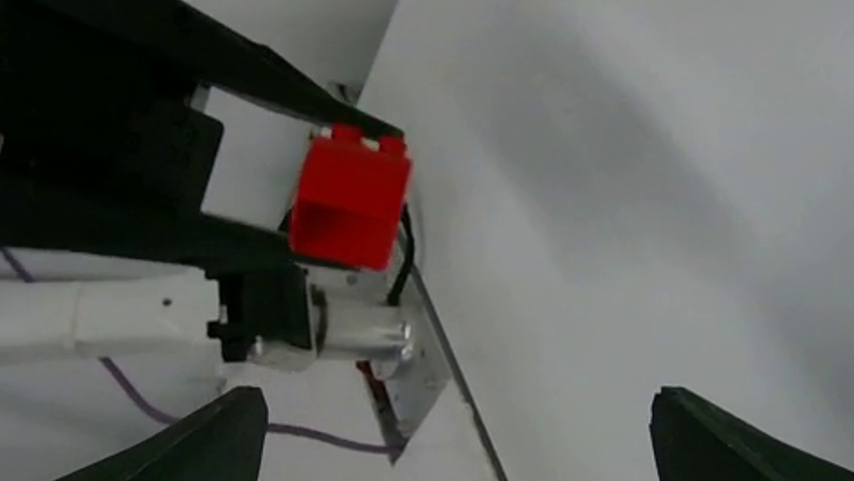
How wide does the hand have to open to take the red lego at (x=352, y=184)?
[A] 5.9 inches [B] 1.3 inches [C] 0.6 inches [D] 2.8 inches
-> B
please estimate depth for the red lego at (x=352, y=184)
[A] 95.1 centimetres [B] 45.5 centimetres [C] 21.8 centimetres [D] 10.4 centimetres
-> C
